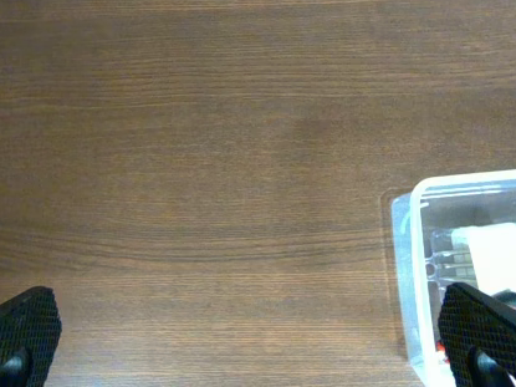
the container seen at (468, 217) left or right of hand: Right.
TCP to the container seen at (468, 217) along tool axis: 26.3cm.
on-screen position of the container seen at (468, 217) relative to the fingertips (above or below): Above.
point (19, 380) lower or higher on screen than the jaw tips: Lower.
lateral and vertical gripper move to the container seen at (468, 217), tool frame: 21.3cm right and 14.9cm down.
